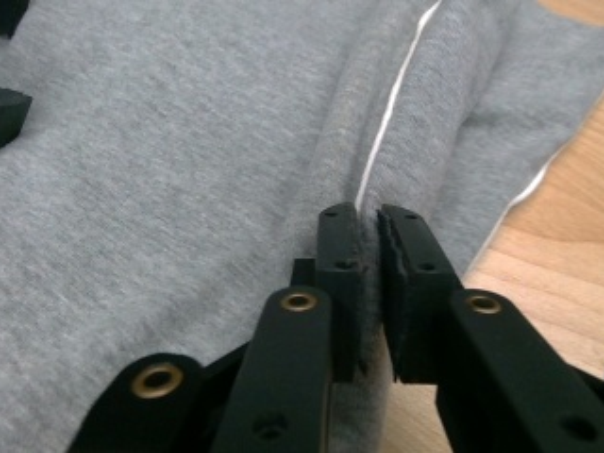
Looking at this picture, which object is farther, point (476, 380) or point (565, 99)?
point (565, 99)

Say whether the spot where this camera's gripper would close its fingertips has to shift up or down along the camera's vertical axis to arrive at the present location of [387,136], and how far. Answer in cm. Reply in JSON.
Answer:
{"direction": "up", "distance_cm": 3.4}

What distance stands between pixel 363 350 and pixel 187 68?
11.9cm

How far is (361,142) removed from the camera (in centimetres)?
12.6

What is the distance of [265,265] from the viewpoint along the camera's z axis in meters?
0.107

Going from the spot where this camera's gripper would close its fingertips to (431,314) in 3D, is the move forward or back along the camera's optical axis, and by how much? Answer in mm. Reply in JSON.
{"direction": "back", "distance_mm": 35}

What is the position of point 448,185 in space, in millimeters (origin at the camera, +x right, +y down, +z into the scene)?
(49, -14, 135)

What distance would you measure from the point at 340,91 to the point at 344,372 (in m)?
0.095

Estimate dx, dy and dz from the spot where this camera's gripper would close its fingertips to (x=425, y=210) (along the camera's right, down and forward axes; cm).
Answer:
(2.0, -1.1, 0.9)

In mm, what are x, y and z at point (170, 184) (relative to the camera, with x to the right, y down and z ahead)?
(-38, -12, 123)

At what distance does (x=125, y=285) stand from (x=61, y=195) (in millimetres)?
35

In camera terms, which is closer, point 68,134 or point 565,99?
point 68,134

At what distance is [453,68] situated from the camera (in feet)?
0.454

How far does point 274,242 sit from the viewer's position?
113 mm

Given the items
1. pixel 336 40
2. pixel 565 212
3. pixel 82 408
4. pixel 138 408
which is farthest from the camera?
pixel 336 40

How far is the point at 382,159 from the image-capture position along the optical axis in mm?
120

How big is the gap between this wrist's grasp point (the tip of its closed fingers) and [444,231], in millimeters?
29

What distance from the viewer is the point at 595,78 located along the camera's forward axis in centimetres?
16.6

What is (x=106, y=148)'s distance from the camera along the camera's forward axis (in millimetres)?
129

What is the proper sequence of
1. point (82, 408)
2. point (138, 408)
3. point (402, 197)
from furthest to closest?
point (402, 197) > point (82, 408) > point (138, 408)

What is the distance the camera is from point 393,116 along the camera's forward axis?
0.416 feet

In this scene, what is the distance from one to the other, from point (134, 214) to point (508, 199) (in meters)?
0.116

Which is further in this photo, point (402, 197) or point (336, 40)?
point (336, 40)

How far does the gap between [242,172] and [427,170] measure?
5.6 cm

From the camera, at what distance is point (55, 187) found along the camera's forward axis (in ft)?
0.386

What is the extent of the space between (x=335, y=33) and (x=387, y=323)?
12.7 cm

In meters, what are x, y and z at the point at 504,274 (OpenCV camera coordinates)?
(0.068, 0.016, 0.132)
